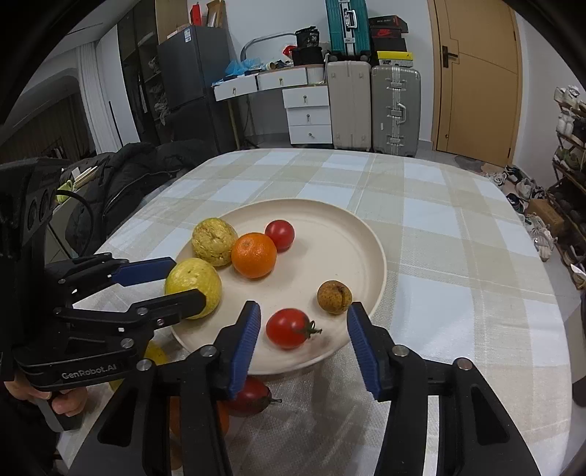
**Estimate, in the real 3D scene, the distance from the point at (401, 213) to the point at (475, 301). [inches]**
Roughly 5.8 in in a straight line.

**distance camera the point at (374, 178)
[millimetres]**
Depth: 344 mm.

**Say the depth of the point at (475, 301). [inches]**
Its depth is about 6.2 in.

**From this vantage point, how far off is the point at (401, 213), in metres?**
I'd say 0.267 m.

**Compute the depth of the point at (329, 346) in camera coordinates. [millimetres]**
Roughly 144 mm.

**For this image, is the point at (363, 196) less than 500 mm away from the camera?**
yes

